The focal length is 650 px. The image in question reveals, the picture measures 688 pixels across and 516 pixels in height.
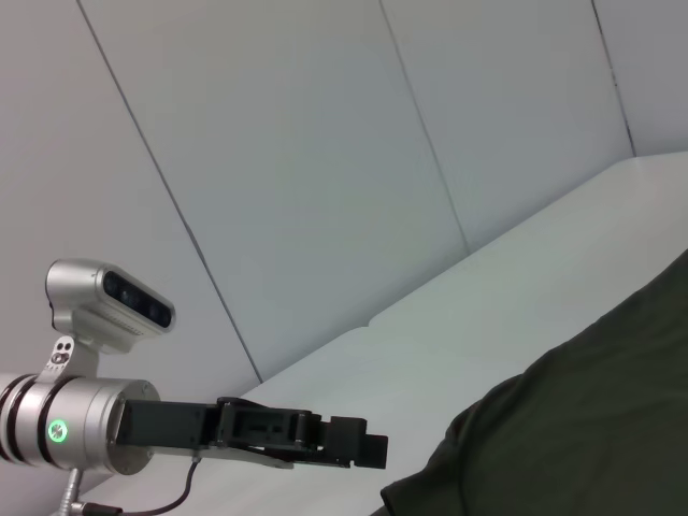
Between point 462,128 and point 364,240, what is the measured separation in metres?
0.241

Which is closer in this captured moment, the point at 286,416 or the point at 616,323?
the point at 286,416

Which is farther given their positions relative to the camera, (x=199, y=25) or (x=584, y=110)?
(x=584, y=110)

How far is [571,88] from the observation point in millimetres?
1097

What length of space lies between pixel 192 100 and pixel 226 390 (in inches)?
14.85

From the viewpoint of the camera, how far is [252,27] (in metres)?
0.840

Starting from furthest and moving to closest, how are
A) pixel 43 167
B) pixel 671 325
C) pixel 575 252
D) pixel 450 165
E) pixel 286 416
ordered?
1. pixel 450 165
2. pixel 575 252
3. pixel 43 167
4. pixel 671 325
5. pixel 286 416

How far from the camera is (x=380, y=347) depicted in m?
0.823

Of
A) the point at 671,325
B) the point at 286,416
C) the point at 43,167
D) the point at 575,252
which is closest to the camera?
the point at 286,416

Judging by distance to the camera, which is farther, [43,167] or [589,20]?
[589,20]

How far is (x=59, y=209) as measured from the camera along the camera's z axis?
0.752 m

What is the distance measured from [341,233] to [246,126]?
20.0 cm

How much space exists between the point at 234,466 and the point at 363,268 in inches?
14.33

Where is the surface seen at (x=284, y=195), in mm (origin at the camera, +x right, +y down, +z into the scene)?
(-90, -89, 883)

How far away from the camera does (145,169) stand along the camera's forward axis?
2.607 ft

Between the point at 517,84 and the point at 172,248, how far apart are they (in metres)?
0.604

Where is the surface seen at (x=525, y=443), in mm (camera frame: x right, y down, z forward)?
(137, 143, 514)

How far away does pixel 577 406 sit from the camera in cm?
53.4

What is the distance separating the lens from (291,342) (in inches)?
35.71

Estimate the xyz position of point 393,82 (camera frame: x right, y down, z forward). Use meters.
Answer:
(0.063, -0.259, 0.948)

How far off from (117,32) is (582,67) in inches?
29.18

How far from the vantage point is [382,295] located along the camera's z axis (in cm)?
97.0

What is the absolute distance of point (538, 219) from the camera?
41.01 inches
